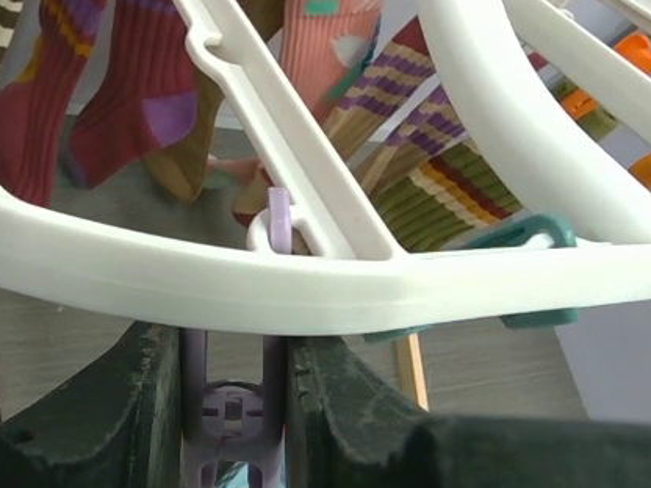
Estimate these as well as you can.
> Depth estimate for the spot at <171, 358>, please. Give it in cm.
about 10.8 cm
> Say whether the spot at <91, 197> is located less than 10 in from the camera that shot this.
no
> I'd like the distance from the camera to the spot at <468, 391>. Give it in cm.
about 79.9 cm
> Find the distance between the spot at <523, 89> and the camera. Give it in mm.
about 181 mm
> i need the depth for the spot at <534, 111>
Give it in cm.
about 17.7 cm
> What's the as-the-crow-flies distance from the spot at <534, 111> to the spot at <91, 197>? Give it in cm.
about 54.3 cm
